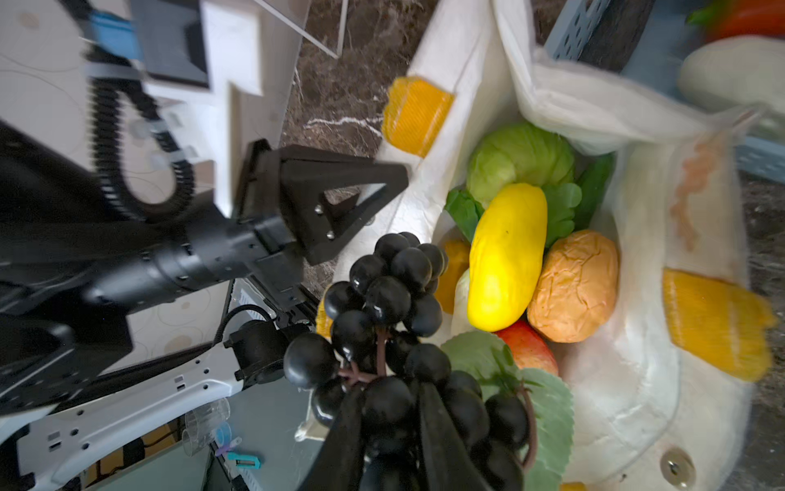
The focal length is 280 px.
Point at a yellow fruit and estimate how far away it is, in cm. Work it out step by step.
Position in the image: (508, 246)
Opposite edges: (470, 252), (541, 262)
Apparent size = √((541 - 470)² + (262 - 252)²) = 72 px
Physical size ≈ 5.7 cm
Depth = focal length × physical size / apparent size = 280 × 5.7 / 72 = 22.2 cm
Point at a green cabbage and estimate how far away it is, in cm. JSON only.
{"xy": [521, 154], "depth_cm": 23.9}
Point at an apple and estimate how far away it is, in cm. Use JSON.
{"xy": [532, 355], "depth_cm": 22.5}
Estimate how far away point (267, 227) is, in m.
0.139
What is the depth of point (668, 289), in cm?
13.4
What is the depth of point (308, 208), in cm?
16.7
